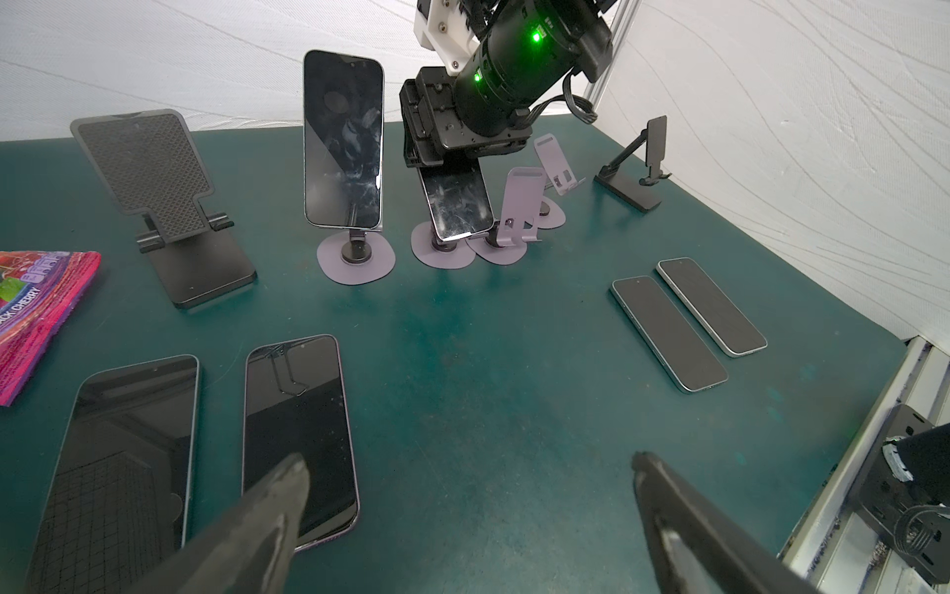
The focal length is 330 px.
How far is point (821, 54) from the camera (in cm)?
52.1
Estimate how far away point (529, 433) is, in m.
0.29
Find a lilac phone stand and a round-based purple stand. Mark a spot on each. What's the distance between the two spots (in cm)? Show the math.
Lilac phone stand: pixel (526, 209), depth ≈ 40.0 cm
Round-based purple stand: pixel (344, 273), depth ≈ 36.7 cm
Difference in the image plane ≈ 21.8 cm
Depth difference = 40.0 - 36.7 = 3.3 cm
Total distance = √(difference in the image plane² + depth difference²) = √(21.8² + 3.3²) = 22.0 cm
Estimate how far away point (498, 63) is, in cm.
22.5
